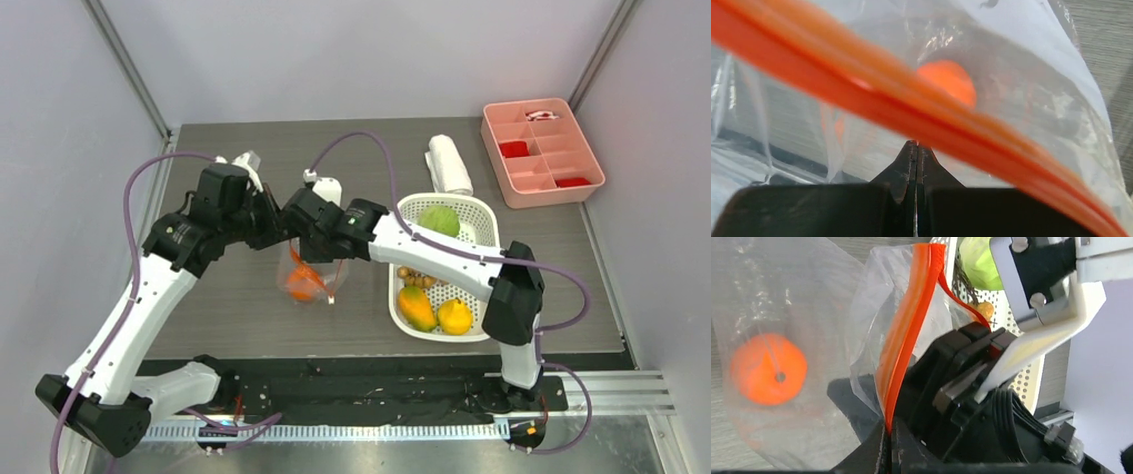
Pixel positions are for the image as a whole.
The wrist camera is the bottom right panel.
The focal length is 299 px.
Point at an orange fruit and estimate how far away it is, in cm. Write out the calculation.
Location: (768, 369)
Opposite edges: (740, 347), (798, 393)
Size in the image = √((798 − 740)² + (393 − 347)²) = 74 px
Actual size ≈ 8.4 cm
Depth = focal length × actual size / size in the image = 299 × 8.4 / 74 = 33.9 cm
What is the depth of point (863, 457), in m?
0.093
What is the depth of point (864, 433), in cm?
20.1
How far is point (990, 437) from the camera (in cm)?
14.5
